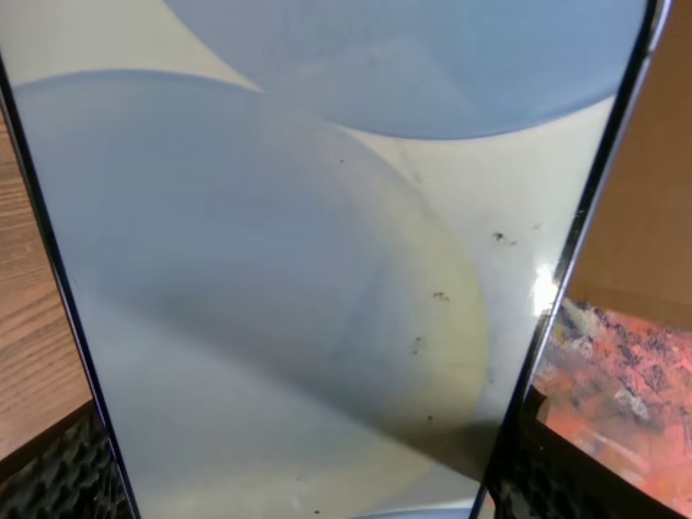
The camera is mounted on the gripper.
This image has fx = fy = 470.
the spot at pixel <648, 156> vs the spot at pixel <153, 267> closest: the spot at pixel <153, 267>
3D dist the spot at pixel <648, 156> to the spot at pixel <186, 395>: 92.5 cm
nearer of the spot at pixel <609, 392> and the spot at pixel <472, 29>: the spot at pixel <472, 29>
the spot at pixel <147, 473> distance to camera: 8.6 cm
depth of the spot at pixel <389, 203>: 6.9 cm
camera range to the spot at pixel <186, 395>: 7.9 cm
